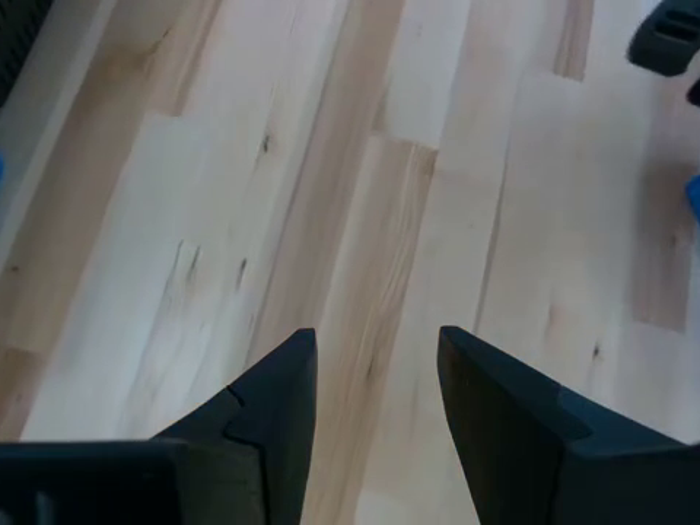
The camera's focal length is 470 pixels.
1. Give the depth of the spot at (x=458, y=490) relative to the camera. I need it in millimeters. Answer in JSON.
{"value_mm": 258}
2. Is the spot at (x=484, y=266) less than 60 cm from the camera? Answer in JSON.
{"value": true}
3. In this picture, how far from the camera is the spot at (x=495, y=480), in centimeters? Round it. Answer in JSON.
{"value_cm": 8}
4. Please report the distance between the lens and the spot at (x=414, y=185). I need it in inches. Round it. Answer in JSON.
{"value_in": 12}
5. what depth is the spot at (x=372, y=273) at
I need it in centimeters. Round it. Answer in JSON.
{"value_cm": 28}
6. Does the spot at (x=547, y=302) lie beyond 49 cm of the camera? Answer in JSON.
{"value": false}
